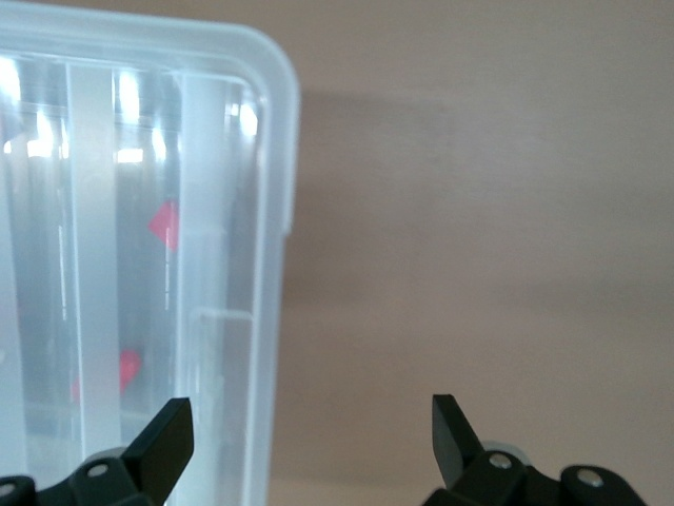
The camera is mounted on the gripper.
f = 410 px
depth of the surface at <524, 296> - 41.4 cm
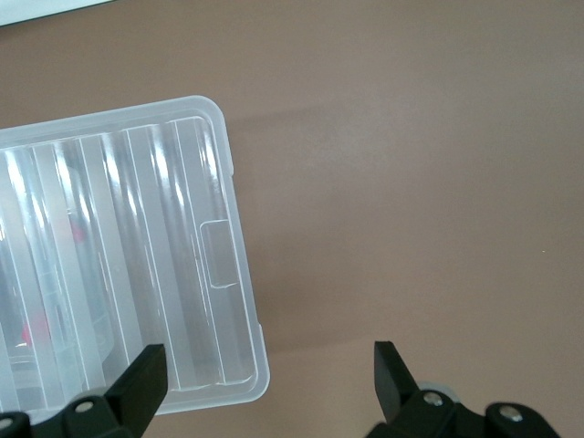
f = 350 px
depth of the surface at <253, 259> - 62.6 cm
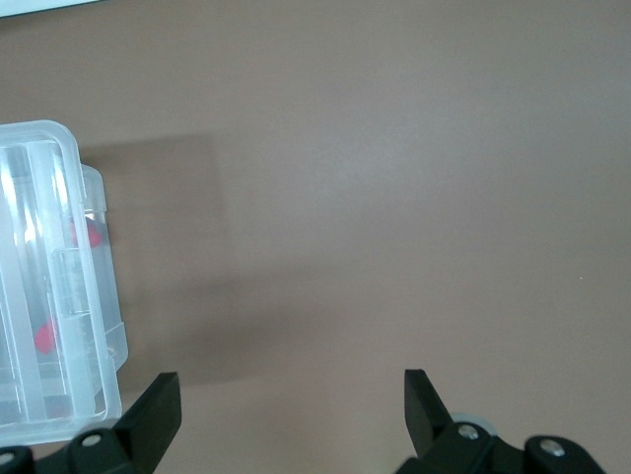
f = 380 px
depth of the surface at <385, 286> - 64.3 cm
